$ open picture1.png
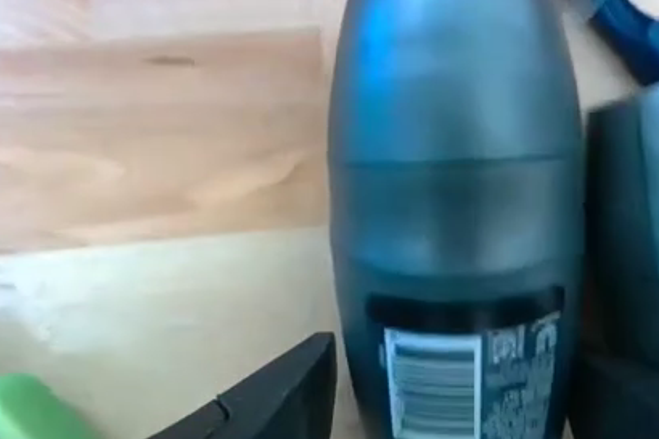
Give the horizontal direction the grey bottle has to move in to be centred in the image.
Left

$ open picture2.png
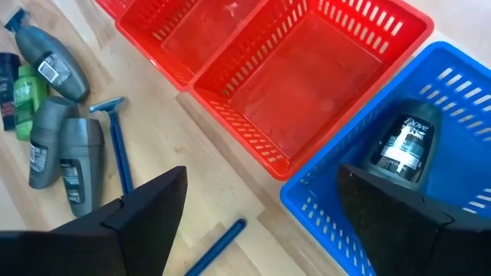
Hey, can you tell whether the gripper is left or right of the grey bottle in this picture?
Right

